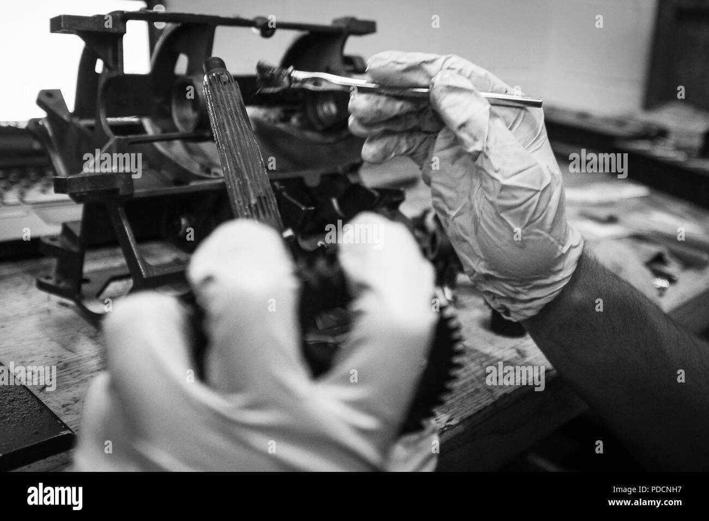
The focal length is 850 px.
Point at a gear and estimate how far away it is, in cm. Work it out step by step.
Location: (436, 369)
Edges: (415, 431), (454, 312)
Apparent size = √((454 − 415)² + (431 − 312)²) = 125 px
Real size ≈ 6.5 cm
Depth = focal length × real size / apparent size = 850 × 6.5 / 125 = 44.2 cm
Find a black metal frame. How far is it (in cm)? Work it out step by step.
Location: (157, 148)
Edges: (38, 284), (344, 18)
Apparent size = √((344 − 38)² + (284 − 18)²) = 405 px
Real size ≈ 31.6 cm
Depth = focal length × real size / apparent size = 850 × 31.6 / 405 = 66.3 cm
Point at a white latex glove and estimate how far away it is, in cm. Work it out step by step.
Location: (262, 364)
Edges: (84, 415), (435, 316)
Apparent size = √((435 − 84)² + (415 − 316)²) = 365 px
Real size ≈ 16.7 cm
Depth = focal length × real size / apparent size = 850 × 16.7 / 365 = 38.9 cm
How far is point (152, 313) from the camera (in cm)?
39.3
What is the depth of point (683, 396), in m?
0.606
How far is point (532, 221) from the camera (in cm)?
54.5
